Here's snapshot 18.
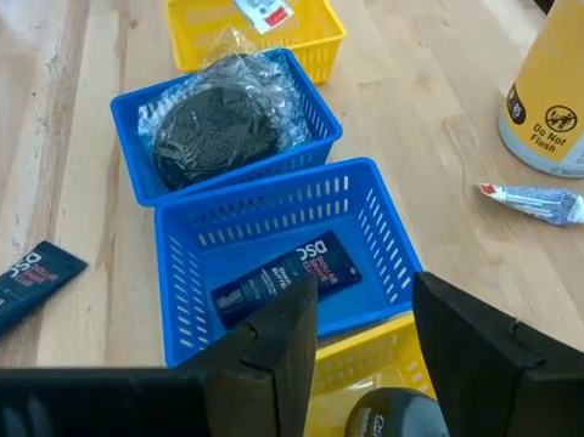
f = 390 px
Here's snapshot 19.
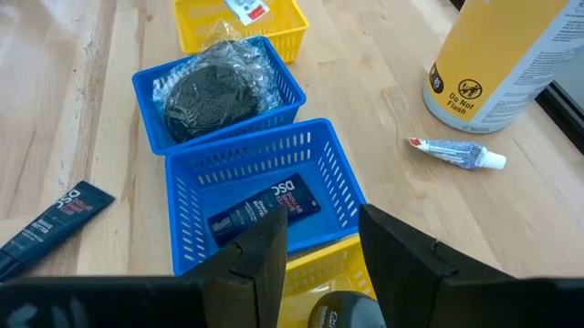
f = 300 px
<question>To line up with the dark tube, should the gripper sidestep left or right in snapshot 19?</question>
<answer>Left</answer>
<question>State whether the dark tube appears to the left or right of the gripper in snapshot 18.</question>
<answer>Left</answer>
